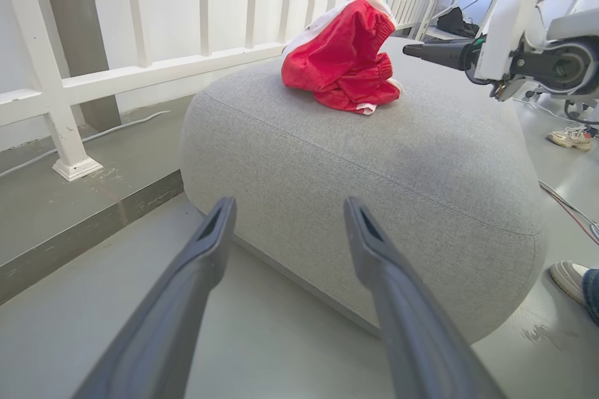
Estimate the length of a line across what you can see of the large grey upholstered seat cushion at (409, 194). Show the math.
Actual size ≈ 49.3 cm
Edge pixels: (222, 78), (537, 273)
Size in pixels = sqrt((537 - 222)^2 + (273 - 78)^2) = 370 px
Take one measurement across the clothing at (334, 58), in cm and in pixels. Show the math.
Actual size ≈ 13.7 cm
Edge pixels: (283, 63), (386, 55)
Size in pixels = sqrt((386 - 283)^2 + (63 - 55)^2) = 103 px
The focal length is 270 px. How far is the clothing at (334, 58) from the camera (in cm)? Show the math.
Depth = focal length * actual size / size in pixels = 270 * 13.7 / 103 = 35.9 cm
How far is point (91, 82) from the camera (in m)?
0.52
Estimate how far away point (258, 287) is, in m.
0.53
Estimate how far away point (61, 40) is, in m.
0.64
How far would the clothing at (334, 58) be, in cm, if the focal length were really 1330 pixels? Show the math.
Depth = focal length * actual size / size in pixels = 1330 * 13.7 / 103 = 176.9 cm
